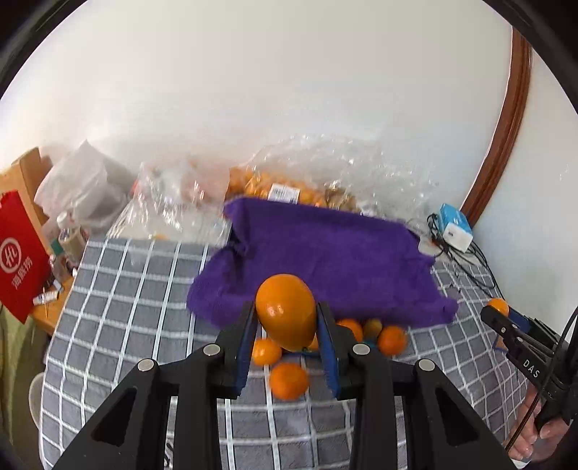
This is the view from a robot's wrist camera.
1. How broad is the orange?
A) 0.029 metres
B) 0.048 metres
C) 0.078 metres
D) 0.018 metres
A
